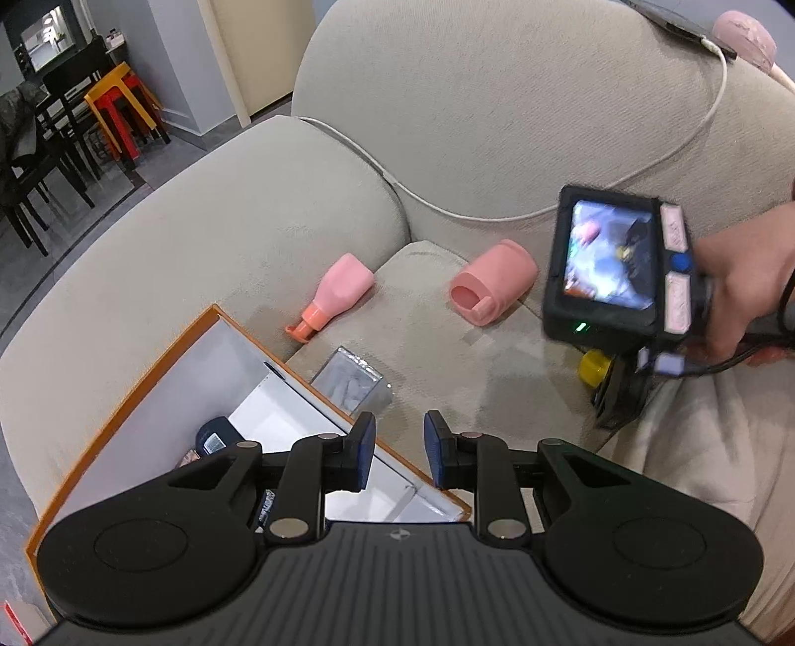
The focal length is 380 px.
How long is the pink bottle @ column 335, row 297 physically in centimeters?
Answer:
~9.9 cm
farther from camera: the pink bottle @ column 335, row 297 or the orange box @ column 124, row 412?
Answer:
the pink bottle
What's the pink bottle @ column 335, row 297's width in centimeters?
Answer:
~3.5 cm
